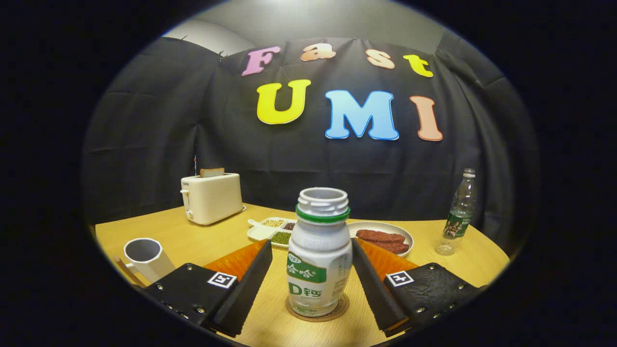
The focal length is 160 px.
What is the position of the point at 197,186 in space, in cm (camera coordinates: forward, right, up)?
(36.2, -32.1, -2.3)

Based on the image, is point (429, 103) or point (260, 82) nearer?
point (429, 103)

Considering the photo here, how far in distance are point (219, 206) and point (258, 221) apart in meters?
0.139

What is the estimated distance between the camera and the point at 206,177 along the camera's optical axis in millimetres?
422

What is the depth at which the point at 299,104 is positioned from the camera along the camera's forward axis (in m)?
0.637

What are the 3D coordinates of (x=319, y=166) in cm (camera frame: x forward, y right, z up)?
(64.7, 3.3, 6.5)

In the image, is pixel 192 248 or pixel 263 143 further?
pixel 263 143

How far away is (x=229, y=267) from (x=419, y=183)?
0.701 metres

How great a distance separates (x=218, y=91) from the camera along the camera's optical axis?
728mm

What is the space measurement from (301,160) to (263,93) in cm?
46.3

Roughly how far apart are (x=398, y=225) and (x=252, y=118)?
82.0 centimetres

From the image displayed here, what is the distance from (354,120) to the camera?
587 millimetres

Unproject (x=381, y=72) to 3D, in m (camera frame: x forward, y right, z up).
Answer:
(0.528, 0.332, 0.593)

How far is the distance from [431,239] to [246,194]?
79.9cm

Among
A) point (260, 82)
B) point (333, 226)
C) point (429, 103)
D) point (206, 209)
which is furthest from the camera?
point (260, 82)

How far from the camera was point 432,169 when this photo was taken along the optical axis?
53.7cm

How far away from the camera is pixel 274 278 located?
203 millimetres

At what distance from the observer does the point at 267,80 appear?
657mm

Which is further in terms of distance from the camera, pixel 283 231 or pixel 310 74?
pixel 310 74

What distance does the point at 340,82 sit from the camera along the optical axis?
0.581 metres

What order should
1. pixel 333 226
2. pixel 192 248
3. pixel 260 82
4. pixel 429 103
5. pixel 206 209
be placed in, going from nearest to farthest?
pixel 333 226
pixel 192 248
pixel 206 209
pixel 429 103
pixel 260 82

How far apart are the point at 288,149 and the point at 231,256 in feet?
2.022

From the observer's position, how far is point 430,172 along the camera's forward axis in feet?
1.772
